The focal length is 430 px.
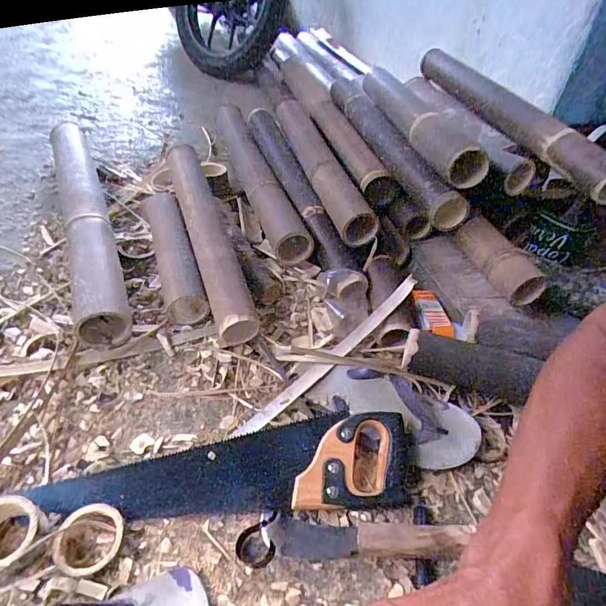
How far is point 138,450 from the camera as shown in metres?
0.54

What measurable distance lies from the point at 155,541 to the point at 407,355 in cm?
37.4

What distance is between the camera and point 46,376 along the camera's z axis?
1.942ft

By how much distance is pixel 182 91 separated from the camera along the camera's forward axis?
1.28 metres

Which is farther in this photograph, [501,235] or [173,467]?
[501,235]

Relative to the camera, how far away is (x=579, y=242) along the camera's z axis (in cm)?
72.8

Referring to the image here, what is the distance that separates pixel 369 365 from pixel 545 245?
390 mm

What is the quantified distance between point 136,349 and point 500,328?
1.720 feet

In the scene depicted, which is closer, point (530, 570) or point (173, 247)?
point (530, 570)

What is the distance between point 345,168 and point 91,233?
1.557ft

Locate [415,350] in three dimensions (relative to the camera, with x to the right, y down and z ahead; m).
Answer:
(0.152, 0.064, 0.584)

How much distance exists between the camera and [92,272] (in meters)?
0.65

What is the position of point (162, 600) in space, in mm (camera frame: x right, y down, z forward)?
(-139, 294, 429)

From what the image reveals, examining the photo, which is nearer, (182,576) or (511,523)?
(511,523)

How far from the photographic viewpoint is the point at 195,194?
793 mm

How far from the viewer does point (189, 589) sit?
43.7cm

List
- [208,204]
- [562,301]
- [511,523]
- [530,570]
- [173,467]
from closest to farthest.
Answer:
[530,570]
[511,523]
[173,467]
[562,301]
[208,204]

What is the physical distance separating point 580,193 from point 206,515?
74.1 centimetres

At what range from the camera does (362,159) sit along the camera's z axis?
2.760ft

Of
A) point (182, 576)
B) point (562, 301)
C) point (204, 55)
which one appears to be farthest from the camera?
point (204, 55)

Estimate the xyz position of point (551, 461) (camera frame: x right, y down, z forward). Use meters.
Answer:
(0.160, 0.102, 0.280)

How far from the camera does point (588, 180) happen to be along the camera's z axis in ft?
2.35

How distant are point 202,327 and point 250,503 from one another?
274 millimetres
